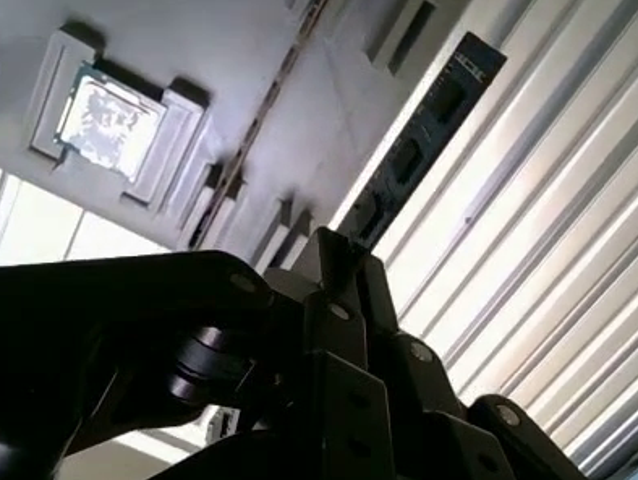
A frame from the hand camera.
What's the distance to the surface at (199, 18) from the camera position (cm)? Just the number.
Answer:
26.3
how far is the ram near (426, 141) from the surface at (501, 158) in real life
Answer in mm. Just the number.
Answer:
165
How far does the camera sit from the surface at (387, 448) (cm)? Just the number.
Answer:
8.2
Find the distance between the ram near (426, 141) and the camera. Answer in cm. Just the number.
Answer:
14.2
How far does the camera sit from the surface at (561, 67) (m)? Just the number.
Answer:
0.278
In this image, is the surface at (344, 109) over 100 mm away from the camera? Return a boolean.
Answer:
true
